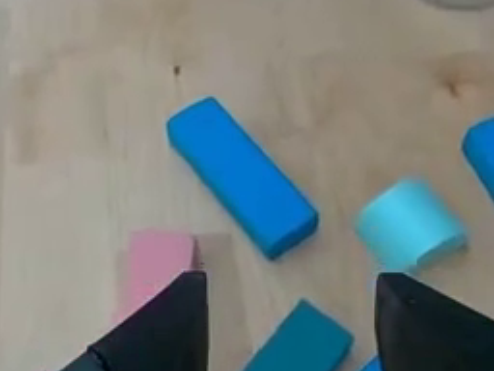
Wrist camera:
For the blue cylinder seen at [410, 230], is its width over 1 cm? True or false? True
Give me the range from the camera to the pink block. 23.9 cm
What's the spatial distance between the blue cylinder seen at [410, 230] and the pink block seen at [161, 250]? 9.5 cm
